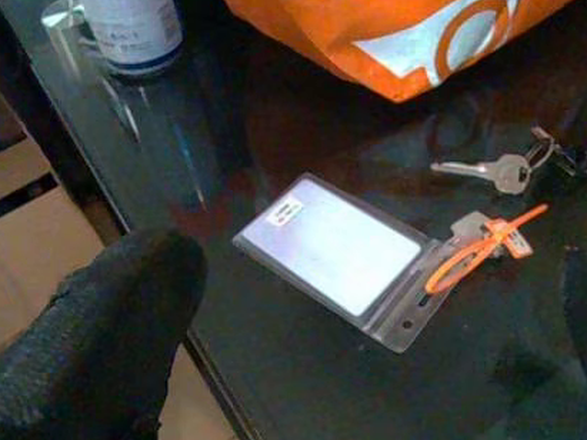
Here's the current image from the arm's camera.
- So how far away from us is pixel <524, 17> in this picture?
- 34.7 centimeters
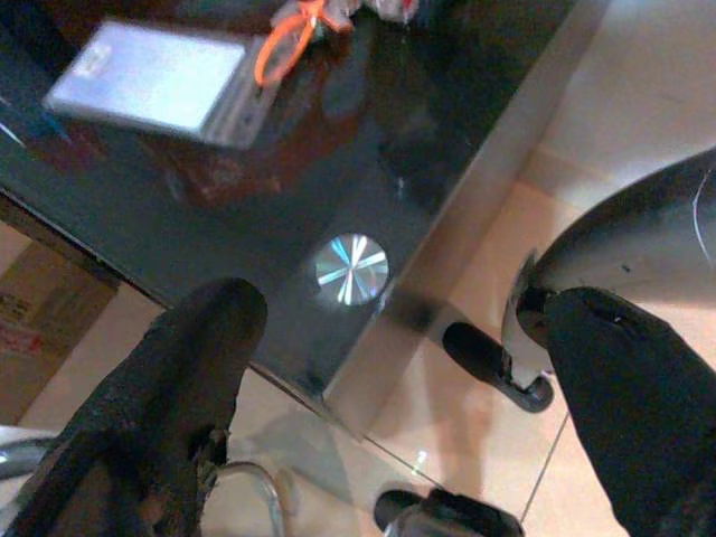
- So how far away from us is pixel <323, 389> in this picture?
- 16.8 centimeters
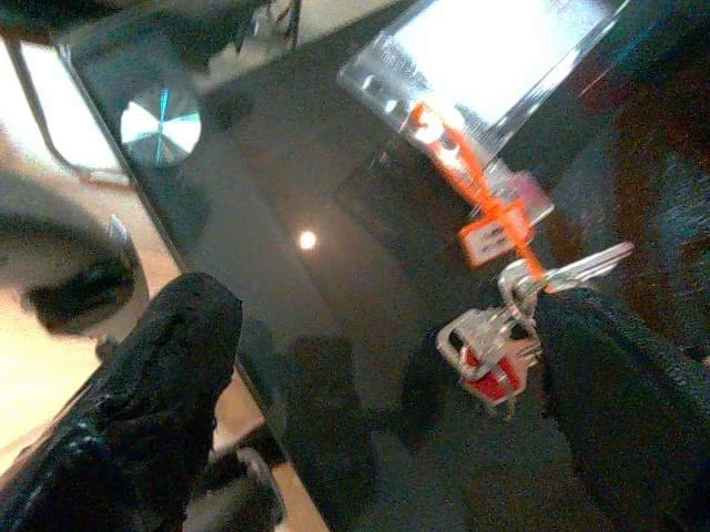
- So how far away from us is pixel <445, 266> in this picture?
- 15.9 centimeters
